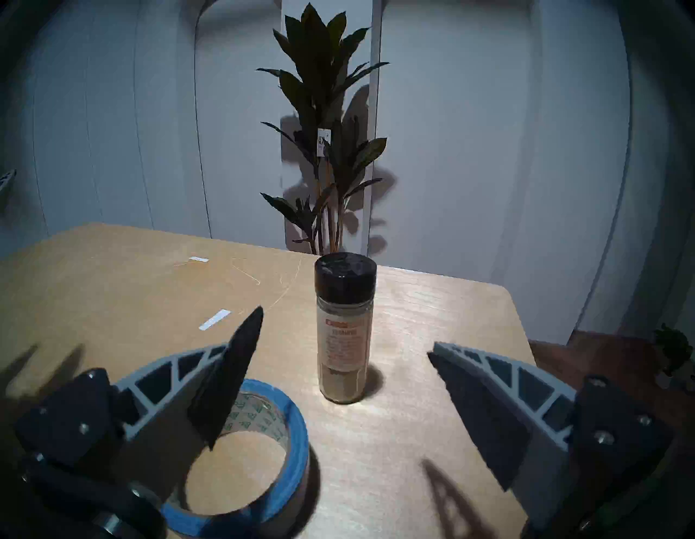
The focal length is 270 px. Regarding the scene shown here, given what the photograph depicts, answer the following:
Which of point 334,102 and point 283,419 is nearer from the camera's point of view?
point 283,419

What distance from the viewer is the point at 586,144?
100.1 cm

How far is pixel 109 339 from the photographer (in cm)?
26.3

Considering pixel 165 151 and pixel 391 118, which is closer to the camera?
pixel 391 118

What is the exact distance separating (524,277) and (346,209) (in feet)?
3.40

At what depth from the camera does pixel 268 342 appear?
27.9cm

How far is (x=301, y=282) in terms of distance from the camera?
1.324 ft

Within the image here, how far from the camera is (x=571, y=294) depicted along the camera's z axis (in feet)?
4.18

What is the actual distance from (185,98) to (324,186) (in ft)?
4.05

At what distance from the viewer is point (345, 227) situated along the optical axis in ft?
5.03

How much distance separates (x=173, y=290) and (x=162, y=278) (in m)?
0.06

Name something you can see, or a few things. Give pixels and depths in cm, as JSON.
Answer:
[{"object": "small bottle", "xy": [344, 332], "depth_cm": 17.7}]

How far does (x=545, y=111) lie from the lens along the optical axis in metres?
1.02

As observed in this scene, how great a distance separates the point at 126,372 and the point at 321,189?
130.0 centimetres

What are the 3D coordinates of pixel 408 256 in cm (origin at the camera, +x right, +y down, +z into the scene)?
(41.6, -8.7, 168.0)

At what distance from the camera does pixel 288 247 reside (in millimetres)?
1703

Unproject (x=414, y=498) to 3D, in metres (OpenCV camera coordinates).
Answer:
(0.044, 0.143, 0.145)

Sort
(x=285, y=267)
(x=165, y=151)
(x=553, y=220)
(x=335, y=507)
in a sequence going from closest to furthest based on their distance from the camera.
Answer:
(x=335, y=507) → (x=285, y=267) → (x=553, y=220) → (x=165, y=151)
